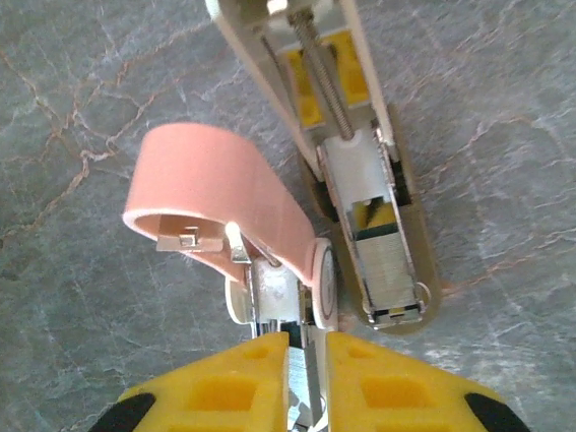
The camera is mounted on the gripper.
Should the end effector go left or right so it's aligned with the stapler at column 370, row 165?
The side of the gripper that the stapler at column 370, row 165 is on is the right.

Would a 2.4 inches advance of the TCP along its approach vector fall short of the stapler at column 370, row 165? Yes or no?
No

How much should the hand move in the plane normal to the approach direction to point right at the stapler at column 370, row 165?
Aligning the claw with the stapler at column 370, row 165 in the gripper frame takes 0.6 inches to the right and 1.4 inches up.

